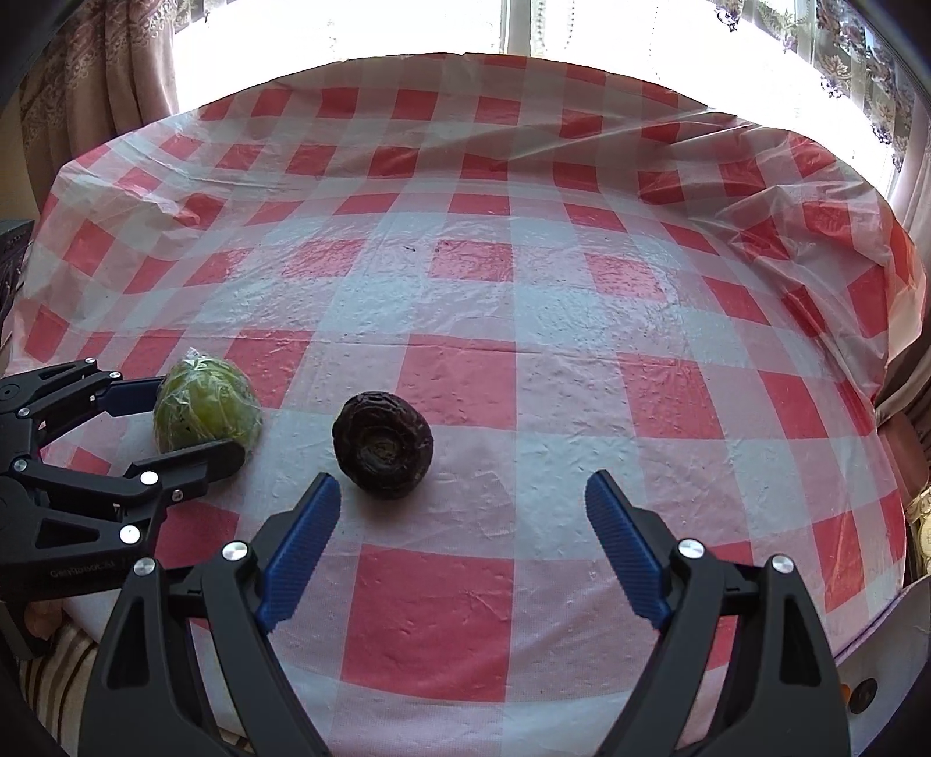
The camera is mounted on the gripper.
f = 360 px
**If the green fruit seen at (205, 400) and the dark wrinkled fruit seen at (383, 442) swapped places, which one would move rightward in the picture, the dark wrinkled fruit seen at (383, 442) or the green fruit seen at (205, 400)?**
the green fruit

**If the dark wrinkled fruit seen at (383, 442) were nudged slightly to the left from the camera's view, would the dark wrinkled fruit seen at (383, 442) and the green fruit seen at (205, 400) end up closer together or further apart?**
closer together

